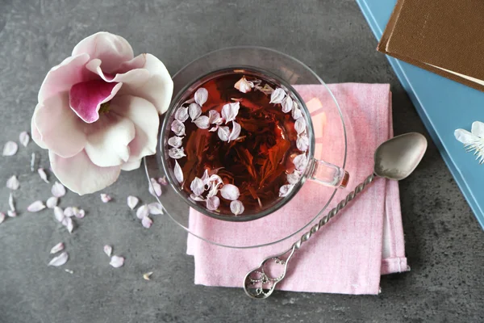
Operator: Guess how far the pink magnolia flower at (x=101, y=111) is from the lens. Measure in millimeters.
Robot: around 473 mm
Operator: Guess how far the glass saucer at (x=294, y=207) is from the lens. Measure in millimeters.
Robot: around 491 mm
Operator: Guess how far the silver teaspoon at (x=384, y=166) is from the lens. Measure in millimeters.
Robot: around 493 mm
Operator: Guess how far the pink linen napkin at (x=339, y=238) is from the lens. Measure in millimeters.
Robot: around 498 mm
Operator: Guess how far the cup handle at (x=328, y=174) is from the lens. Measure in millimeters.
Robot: around 463 mm
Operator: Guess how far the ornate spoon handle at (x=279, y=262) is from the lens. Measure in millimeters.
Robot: around 501 mm
